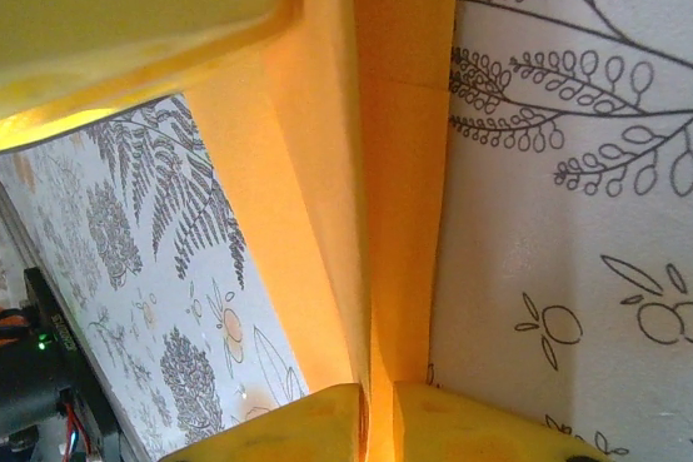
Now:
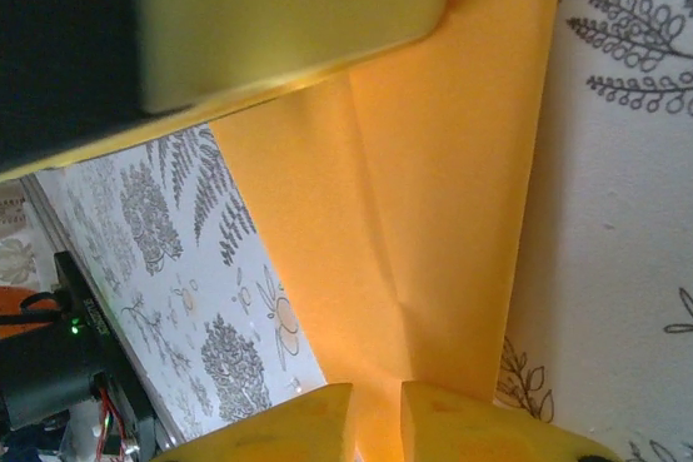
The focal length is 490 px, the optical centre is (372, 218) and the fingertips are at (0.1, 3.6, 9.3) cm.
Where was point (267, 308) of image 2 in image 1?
[215, 319]
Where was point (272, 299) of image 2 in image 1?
[219, 311]
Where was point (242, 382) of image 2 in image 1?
[196, 391]
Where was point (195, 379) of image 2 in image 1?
[156, 391]
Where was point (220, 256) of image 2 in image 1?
[175, 270]
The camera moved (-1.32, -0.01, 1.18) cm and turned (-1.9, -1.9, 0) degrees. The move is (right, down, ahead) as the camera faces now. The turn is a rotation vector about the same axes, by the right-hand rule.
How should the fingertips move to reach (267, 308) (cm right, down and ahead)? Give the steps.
In image 1: (215, 319)
Lens distortion: small
With the camera's turn undone = (215, 319) rotated by (1.9, 1.9, 0) degrees = (234, 301)
Shift in x = 234 - 267 = -33 px
Pixels from centre = 234 - 372 = -138 px
Depth = (focal length * move right - pixels from centre * move ahead) / shift = (490 * (-1.32) - (-138) * 1.18) / (-33) = (-646.8 - (-162.84)) / (-33) = -483.96 / (-33) = 14.7 cm
Right of the camera = (x - centre x) * depth / focal length = (267 - 372) * 14.7 / 490 = -3.1 cm
Down from the camera = (y - centre y) * depth / focal length = (308 - 218) * 14.7 / 490 = 2.7 cm
Offset = (right, down, depth) - fingertips = (-3.1, 2.7, 14.7) - (0.1, 3.6, 9.3) = (-3.2, -0.9, 5.4) cm
If I closed now, would that point be between the fingertips? no
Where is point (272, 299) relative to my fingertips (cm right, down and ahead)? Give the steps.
In image 1: (219, 311)
Lens distortion: small
With the camera's turn undone = (219, 311) rotated by (1.9, 1.9, 0) degrees = (237, 293)
Shift in x = 237 - 272 = -35 px
Pixels from centre = 237 - 372 = -135 px
Depth = (focal length * move right - pixels from centre * move ahead) / shift = (490 * (-1.32) - (-135) * 1.18) / (-35) = (-646.8 - (-159.3)) / (-35) = -487.5 / (-35) = 13.9 cm
Right of the camera = (x - centre x) * depth / focal length = (272 - 372) * 13.9 / 490 = -2.8 cm
Down from the camera = (y - centre y) * depth / focal length = (299 - 218) * 13.9 / 490 = 2.3 cm
Offset = (right, down, depth) - fingertips = (-2.8, 2.3, 13.9) - (0.1, 3.6, 9.3) = (-2.9, -1.3, 4.6) cm
If I closed now, would that point be between the fingertips? no
